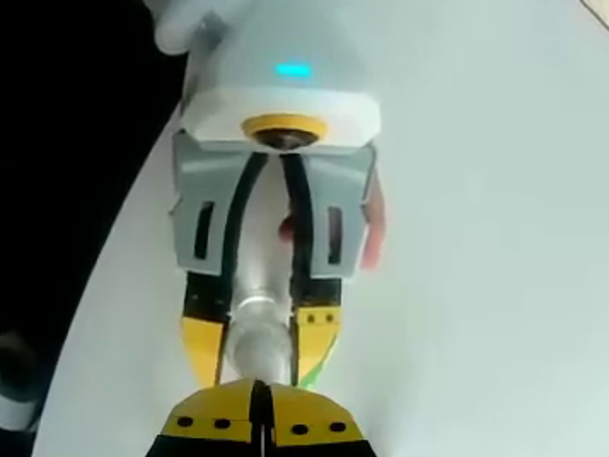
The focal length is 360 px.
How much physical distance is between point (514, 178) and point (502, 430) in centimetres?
22.5

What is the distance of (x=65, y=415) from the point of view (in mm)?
205

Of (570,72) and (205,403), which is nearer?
(205,403)

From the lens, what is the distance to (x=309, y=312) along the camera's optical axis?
16.6 centimetres

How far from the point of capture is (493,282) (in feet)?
0.83

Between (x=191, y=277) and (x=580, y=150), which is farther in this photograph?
(x=580, y=150)

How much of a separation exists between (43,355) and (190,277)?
0.23 metres

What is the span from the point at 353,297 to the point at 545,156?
207 millimetres

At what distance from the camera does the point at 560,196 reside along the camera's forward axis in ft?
0.86

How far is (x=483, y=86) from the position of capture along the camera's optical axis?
25.0 centimetres

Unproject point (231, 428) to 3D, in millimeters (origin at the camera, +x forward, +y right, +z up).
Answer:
(78, -17, -49)

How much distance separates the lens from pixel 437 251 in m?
0.24

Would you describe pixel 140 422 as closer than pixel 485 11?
Yes

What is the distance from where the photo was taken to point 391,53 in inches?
9.41

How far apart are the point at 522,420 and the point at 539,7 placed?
40.6 centimetres

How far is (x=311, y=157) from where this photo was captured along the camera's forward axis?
16.3 cm

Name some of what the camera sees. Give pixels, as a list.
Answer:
- bottle (256, 311)

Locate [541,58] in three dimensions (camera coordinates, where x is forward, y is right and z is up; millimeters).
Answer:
(261, 229, 155)
